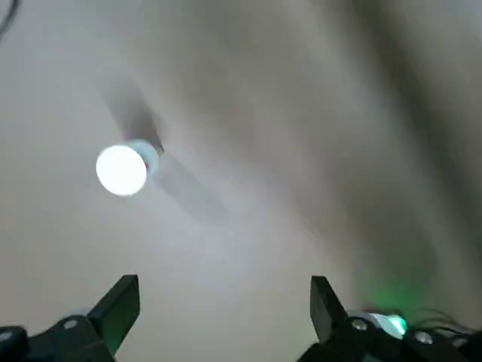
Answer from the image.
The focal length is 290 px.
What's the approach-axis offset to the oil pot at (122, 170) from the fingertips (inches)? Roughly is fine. 8 in
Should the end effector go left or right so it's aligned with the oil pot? Left
